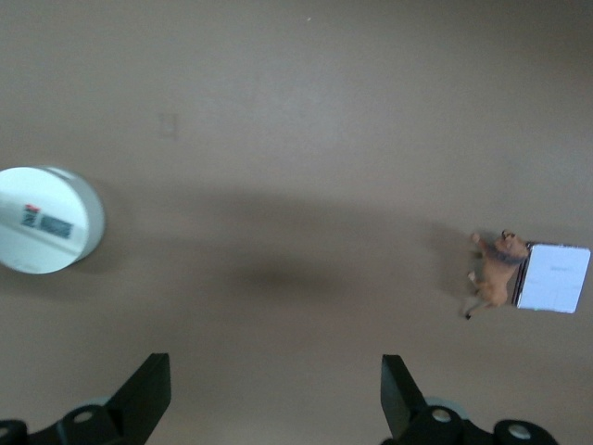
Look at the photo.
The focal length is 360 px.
Has the point at (472, 188) got more than 90 cm of space between it and the camera? (Y/N) -> N
Where along the depth axis is the point at (286, 331), counting from the camera? -> 45.6 cm
How far is the point at (433, 218) from me, looking through this camera? -> 43.4 cm
What is the distance between the camera and the point at (166, 207)? -> 41.9 cm
Can you tell if the point at (288, 158) is more than 19 cm away from the camera? (Y/N) -> Y
What's the z-distance of the point at (371, 348) from the camera? -> 46.5 cm
